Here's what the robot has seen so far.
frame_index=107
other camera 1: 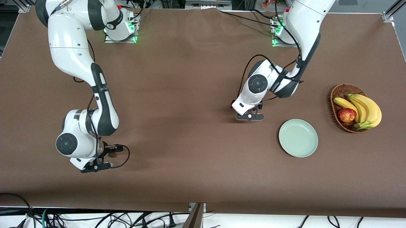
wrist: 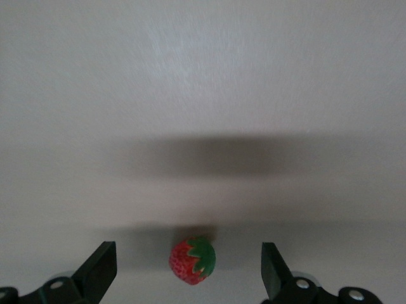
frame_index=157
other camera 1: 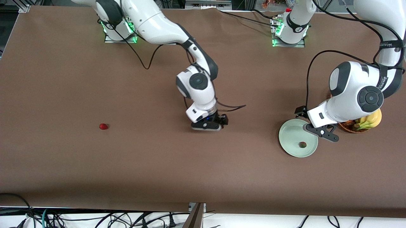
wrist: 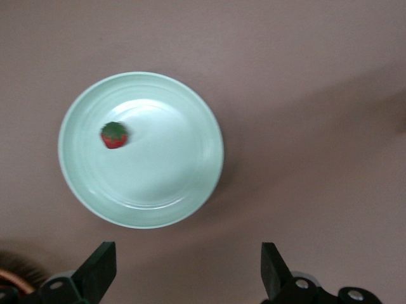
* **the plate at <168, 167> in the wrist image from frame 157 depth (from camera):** 32.4 centimeters
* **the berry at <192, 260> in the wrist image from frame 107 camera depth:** 16.3 centimeters
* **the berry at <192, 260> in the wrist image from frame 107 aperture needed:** 3.2 centimeters
